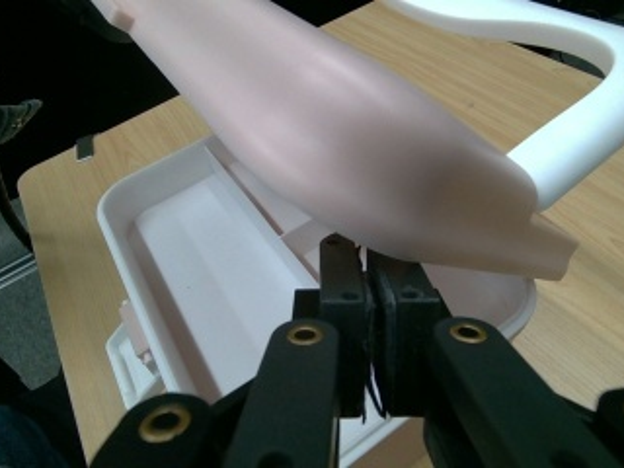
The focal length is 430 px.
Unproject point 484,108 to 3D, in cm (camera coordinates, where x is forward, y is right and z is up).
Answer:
(45.8, 18.9, 13.8)

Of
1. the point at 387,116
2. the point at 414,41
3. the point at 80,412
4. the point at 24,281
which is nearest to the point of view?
the point at 387,116

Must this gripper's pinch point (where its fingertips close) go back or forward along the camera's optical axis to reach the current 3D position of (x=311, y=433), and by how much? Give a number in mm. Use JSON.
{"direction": "back", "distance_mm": 63}

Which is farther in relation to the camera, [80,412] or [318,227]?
[80,412]

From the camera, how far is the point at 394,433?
16.2 cm

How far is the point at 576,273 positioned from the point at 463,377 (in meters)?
0.317

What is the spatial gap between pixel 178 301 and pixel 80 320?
0.190 meters

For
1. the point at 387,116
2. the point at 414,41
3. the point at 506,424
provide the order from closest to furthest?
the point at 506,424 < the point at 387,116 < the point at 414,41

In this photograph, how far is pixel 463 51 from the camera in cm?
53.5

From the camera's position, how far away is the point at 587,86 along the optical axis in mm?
452

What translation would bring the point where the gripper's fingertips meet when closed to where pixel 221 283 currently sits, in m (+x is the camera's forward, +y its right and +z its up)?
(0.129, -0.063, -0.022)

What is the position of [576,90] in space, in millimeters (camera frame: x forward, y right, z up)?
(452, 289, 157)

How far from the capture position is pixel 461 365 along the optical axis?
60 millimetres

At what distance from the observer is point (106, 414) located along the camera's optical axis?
12.42 inches

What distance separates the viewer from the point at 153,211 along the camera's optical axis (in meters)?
0.288

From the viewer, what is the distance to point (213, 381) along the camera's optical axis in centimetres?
20.6

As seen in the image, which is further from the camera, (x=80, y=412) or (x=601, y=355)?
(x=80, y=412)

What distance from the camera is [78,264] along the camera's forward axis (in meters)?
0.420

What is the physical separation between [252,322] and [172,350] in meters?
0.041

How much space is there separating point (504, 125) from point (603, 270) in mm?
185

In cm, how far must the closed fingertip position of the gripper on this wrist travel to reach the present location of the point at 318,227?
12.6

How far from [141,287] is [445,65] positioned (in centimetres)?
45.8

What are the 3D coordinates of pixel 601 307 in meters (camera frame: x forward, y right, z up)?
(0.299, 0.210, -0.053)

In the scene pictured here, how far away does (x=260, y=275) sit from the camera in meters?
0.239

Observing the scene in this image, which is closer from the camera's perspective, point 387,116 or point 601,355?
point 387,116

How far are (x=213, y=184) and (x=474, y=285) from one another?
184 mm

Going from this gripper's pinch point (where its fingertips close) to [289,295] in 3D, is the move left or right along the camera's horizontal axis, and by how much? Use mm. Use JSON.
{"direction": "left", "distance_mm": 24}
